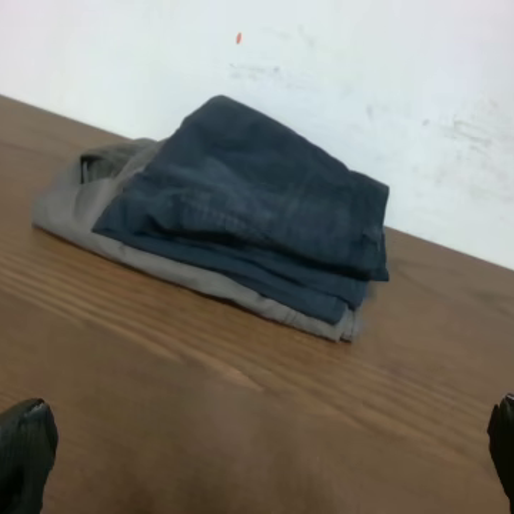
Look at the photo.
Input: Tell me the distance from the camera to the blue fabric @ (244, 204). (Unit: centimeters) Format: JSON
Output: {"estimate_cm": 39.3}
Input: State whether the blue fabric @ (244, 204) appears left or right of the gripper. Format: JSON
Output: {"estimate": "left"}
